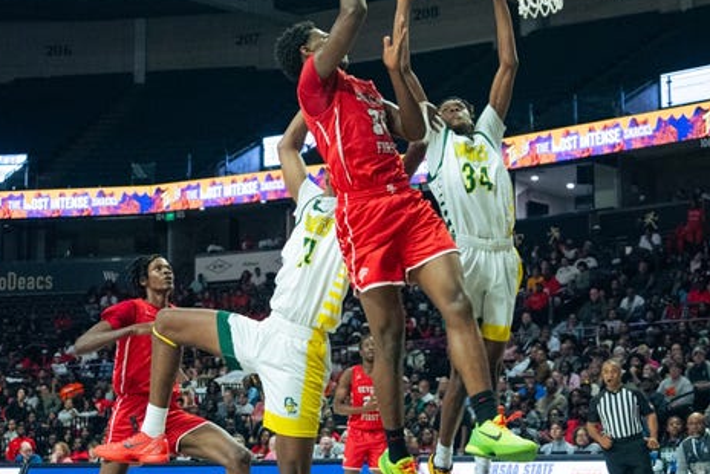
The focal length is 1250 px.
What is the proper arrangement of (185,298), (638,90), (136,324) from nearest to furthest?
(136,324) → (638,90) → (185,298)

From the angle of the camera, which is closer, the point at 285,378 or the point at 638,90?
the point at 285,378

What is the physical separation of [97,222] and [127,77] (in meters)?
5.09

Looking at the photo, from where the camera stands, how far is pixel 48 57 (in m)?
43.4

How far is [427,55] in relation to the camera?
38.3 m

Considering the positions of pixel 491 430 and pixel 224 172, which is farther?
pixel 224 172

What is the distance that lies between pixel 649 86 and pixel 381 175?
2211 centimetres

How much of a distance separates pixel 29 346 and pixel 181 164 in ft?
22.8

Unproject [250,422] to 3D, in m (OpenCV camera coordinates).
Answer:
(-1.87, 3.32, 22.36)

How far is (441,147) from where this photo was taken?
329 inches

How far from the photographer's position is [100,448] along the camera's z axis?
8.10 m

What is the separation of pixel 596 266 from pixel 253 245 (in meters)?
13.1

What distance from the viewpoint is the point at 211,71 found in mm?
41710

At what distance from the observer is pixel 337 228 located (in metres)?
7.16

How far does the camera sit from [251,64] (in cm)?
4136

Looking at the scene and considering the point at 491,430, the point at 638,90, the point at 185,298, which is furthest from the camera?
the point at 185,298

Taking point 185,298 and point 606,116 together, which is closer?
point 606,116

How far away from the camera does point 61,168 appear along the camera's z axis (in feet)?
128

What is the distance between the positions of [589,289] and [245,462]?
17.9 m

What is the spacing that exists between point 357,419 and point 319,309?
5.65m

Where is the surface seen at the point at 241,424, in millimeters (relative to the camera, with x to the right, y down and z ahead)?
(-2052, 3375, 22522)

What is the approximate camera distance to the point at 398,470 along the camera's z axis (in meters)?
6.96

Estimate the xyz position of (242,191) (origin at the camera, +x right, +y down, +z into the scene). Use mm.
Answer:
(-3047, -1224, 33777)
